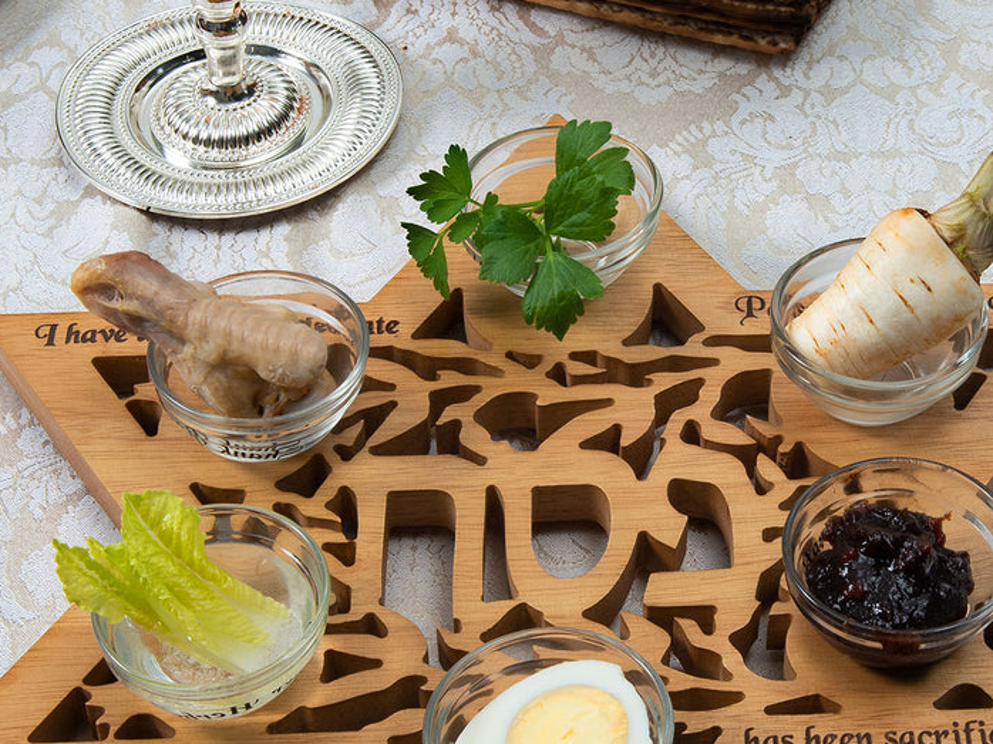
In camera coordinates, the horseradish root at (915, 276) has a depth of 70cm.
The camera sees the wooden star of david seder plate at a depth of 69cm.
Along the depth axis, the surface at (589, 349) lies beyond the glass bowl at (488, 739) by 12cm.
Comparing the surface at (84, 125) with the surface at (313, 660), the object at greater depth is the surface at (84, 125).
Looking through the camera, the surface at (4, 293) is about 79cm away.
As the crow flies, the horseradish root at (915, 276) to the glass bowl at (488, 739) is 20cm.
